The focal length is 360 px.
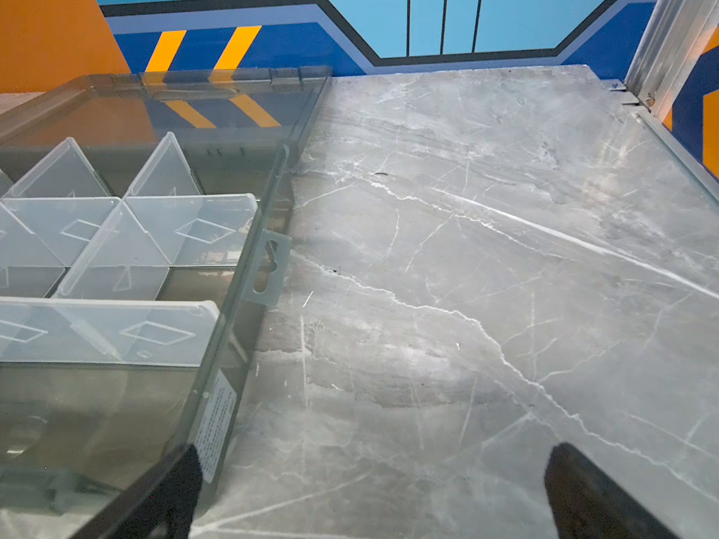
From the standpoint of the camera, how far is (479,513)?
148 millimetres

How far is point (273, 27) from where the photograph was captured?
14.95 inches

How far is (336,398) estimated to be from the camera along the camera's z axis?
0.594 feet

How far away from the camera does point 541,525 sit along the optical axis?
0.144m

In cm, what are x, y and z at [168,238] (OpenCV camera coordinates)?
(-11.3, -1.8, 21.6)

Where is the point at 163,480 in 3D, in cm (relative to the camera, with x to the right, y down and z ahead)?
(-4.3, 4.4, 8.3)

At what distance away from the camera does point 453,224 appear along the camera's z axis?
248mm

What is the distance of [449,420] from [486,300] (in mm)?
71

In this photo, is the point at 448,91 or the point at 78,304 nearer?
the point at 78,304

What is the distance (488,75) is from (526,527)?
389 mm

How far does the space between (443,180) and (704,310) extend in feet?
0.576

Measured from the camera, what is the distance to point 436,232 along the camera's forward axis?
0.803ft

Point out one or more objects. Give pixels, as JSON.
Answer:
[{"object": "containers", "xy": [95, 236]}]

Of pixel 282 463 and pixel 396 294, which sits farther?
pixel 396 294

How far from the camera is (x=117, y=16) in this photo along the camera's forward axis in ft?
1.244

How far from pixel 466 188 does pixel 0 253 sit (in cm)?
29.2

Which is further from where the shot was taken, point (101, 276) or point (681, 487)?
point (101, 276)

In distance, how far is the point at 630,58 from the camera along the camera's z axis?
0.384 meters
